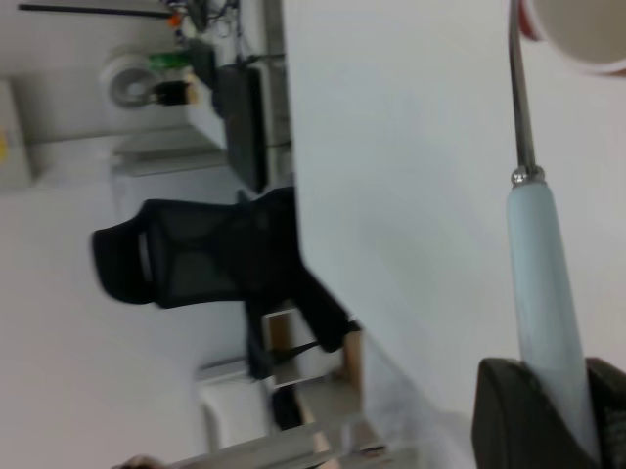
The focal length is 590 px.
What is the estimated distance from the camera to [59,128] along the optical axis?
2853 millimetres

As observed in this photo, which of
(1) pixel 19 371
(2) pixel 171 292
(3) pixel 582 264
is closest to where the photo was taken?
(3) pixel 582 264

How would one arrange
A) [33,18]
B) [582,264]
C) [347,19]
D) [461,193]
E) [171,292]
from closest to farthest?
[582,264] < [461,193] < [347,19] < [171,292] < [33,18]

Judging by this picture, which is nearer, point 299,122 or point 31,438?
point 299,122

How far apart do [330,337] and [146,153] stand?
1500 millimetres

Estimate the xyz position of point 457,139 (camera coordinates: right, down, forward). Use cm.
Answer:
(10.2, -6.9, 40.9)

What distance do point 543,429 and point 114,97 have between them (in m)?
2.869

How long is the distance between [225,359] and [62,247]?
1008 mm

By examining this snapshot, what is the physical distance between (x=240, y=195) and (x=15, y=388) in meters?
1.652

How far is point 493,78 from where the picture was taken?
0.359 m

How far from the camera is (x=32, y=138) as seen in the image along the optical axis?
111.48 inches

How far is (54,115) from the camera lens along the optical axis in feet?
9.263

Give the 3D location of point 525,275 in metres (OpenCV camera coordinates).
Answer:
(0.044, 0.007, 0.121)

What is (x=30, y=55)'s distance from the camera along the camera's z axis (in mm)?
2683

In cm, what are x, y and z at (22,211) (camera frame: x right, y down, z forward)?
(-133.4, -13.5, 280.1)

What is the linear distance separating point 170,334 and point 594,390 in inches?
122.40

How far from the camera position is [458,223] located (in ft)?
1.392

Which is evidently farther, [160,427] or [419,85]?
[160,427]

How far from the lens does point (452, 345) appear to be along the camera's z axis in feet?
1.526

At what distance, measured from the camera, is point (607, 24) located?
18.3cm

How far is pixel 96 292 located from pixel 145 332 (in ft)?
1.043

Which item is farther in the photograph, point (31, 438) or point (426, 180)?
point (31, 438)

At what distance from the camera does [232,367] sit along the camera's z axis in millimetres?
3169
